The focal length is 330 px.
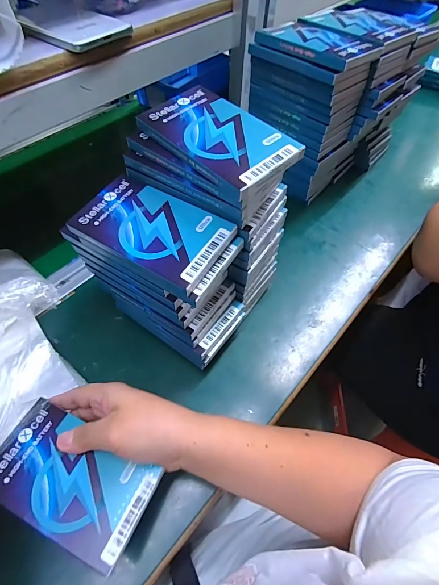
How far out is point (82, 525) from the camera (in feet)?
0.800

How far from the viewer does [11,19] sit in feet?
0.869

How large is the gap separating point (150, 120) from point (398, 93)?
403mm

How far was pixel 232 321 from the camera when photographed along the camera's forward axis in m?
0.360

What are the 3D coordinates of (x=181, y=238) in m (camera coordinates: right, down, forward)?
(-0.032, -0.046, 0.278)

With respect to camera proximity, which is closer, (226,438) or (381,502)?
(381,502)

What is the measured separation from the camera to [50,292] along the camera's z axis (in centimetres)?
40.8

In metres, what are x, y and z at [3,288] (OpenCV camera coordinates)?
(-0.246, -0.004, 0.371)

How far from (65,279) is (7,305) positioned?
8.8 cm

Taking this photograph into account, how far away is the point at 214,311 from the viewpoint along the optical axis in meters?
0.339

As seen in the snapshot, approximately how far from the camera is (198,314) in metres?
0.325

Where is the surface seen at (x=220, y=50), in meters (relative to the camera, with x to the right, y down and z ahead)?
(0.002, -0.329, 0.443)

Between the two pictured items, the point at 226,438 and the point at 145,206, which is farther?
the point at 145,206

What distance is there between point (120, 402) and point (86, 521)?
0.286 feet

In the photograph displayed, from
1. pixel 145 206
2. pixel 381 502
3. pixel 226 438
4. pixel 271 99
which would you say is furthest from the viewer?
pixel 271 99

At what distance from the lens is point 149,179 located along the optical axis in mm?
310

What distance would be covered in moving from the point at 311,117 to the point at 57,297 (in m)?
0.406

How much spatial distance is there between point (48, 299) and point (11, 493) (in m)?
0.211

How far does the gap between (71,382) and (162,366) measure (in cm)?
9.9

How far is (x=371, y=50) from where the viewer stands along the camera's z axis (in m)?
0.374

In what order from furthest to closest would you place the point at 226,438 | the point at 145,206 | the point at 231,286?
the point at 231,286 > the point at 145,206 > the point at 226,438

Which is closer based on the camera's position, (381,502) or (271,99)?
(381,502)

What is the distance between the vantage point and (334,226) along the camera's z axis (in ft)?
1.677
